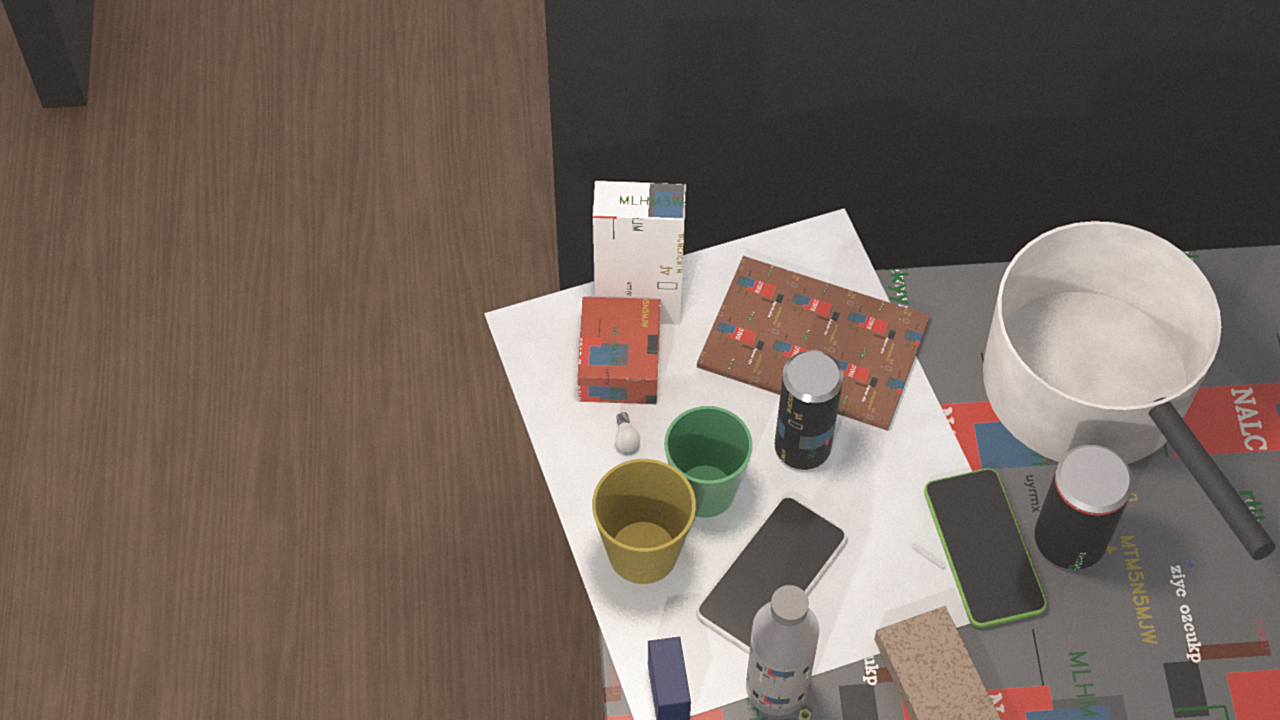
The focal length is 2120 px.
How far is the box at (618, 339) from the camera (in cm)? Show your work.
Physical size ~ 9.8 cm
Edges: (616, 402), (620, 298)
Size in pixels = sqrt((620 - 616)**2 + (402 - 298)**2) = 104 px
Distance = focal length * physical size / size in pixels = 2120 * 9.8 / 104 = 199.8 cm
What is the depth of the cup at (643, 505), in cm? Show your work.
Physical size ~ 10.6 cm
Edges: (627, 461), (668, 573)
Size in pixels = sqrt((668 - 627)**2 + (573 - 461)**2) = 119 px
Distance = focal length * physical size / size in pixels = 2120 * 10.6 / 119 = 188.8 cm
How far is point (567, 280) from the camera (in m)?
2.656
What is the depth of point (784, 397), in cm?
186.2
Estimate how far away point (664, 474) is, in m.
1.855
